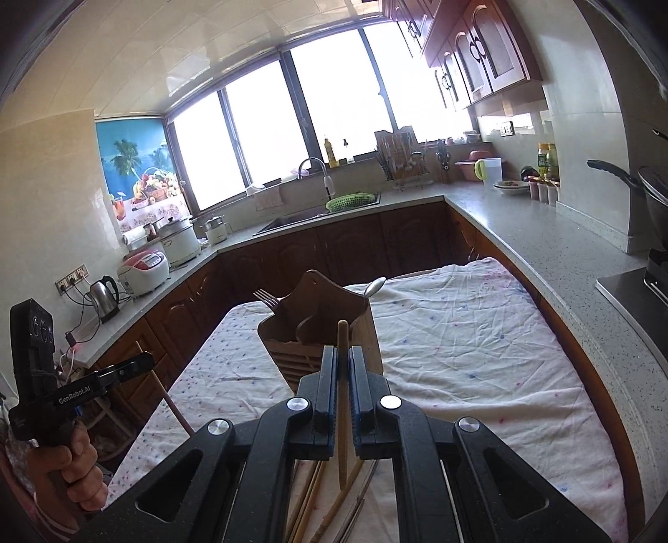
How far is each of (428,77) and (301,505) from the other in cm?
228.3

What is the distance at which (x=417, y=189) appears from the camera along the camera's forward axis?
1.440 meters

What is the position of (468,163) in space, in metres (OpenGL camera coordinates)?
(0.780, 0.744, -1.286)

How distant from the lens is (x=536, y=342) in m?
0.315

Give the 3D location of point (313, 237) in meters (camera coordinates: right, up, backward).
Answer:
(-0.142, 0.273, -1.405)

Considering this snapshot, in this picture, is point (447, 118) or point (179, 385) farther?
point (447, 118)

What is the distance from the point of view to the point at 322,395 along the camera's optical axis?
8.5 cm

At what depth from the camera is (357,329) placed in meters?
0.289

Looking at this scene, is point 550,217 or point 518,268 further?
point 550,217

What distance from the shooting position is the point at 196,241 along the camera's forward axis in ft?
5.250

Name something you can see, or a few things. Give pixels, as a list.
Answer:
- fork [267, 299]
- spoon [376, 286]

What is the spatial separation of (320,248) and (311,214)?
0.415 meters

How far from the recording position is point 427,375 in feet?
1.142

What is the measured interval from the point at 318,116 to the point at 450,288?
71.59 inches

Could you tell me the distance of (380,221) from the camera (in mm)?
1299

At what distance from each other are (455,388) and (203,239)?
6.982ft

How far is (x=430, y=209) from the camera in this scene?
3.986 ft
